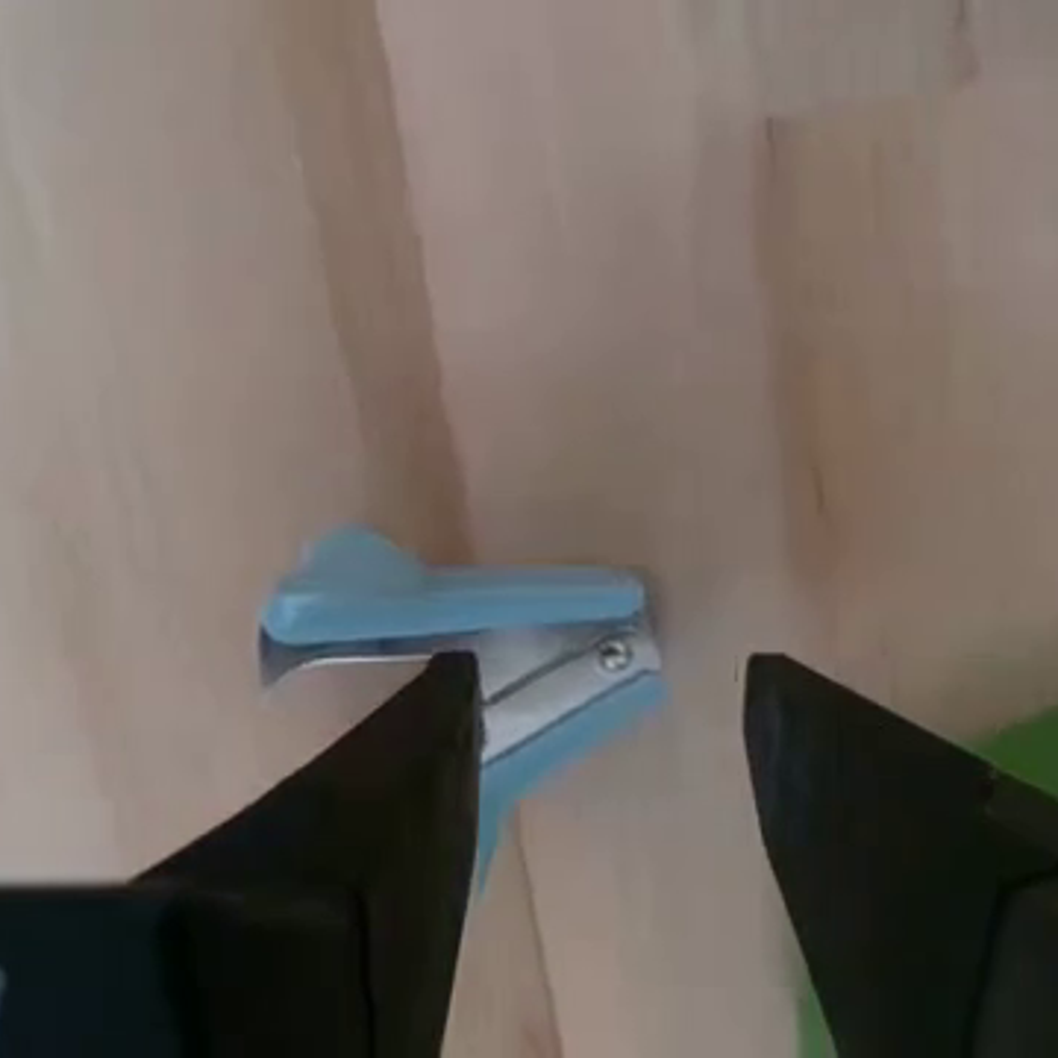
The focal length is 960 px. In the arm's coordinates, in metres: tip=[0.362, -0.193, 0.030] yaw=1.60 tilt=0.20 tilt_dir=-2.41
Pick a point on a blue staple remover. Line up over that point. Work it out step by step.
Blue staple remover: at (462, 624)
Going straight down, the gripper lands at: (631, 632)
Offset right in the image ≈ -0.023 m
Offset up in the image ≈ 0.003 m
Image right, in the arm's axes = (cos(yaw), sin(yaw)) = (cos(1.60), sin(1.60)) = (-0.029, 1.000)
Image up, in the arm's axes = (-sin(yaw), cos(yaw)) = (-1.000, -0.029)
Move = offset right × image right + offset up × image up = -0.023 × (-0.029, 1.000) + 0.003 × (-1.000, -0.029) = (-0.002, -0.023) m
New position = tip + move = (0.362, -0.193) + (-0.002, -0.023) = (0.360, -0.216) m
Distance to move = √((-0.002)² + (-0.023)²) = 0.023 m
Lined up before the move (within 0.02 m)? 0.023 ≥ 0.02, so no
